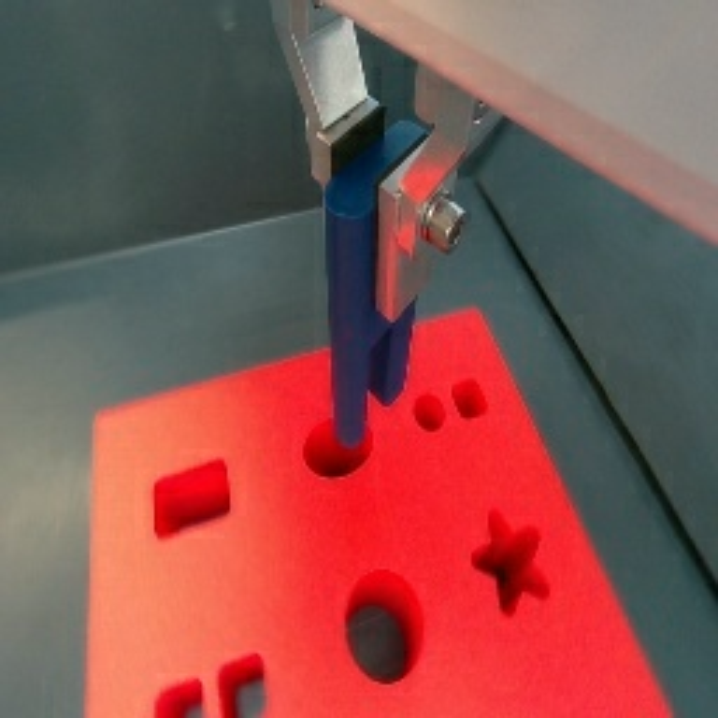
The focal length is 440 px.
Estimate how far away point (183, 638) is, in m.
0.184
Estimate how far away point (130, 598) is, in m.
0.190
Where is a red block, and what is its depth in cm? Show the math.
Position in the image: (228, 553)
Edge pixels: (93, 514), (576, 514)
Size in the image = 576 - 93 = 483 px
Real size ≈ 23.7 cm
Depth = focal length × real size / size in the image = 440 × 23.7 / 483 = 21.6 cm
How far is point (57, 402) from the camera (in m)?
0.286
